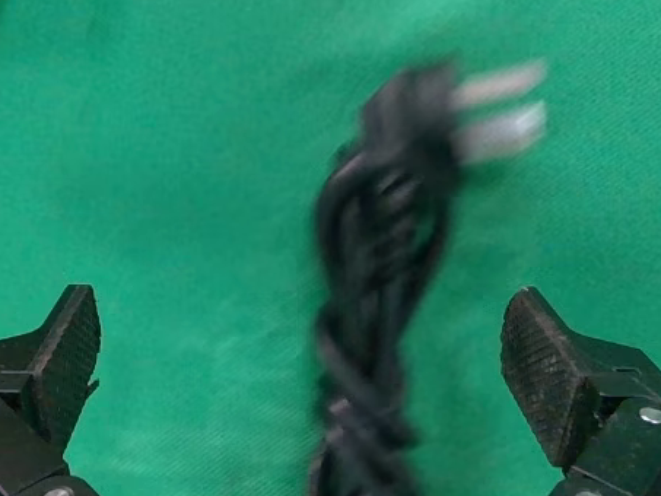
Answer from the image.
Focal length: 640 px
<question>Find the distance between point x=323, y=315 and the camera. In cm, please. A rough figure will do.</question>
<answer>About 19 cm.</answer>
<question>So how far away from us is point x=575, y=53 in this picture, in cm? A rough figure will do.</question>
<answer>About 19 cm.</answer>
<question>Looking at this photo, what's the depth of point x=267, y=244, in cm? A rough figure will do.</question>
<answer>About 20 cm.</answer>
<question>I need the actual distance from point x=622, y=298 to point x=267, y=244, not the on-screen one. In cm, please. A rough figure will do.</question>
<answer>About 11 cm.</answer>
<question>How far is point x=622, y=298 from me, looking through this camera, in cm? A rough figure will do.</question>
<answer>About 20 cm.</answer>
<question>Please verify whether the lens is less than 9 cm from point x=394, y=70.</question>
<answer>Nope.</answer>
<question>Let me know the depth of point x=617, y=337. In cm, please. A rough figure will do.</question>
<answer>About 20 cm.</answer>
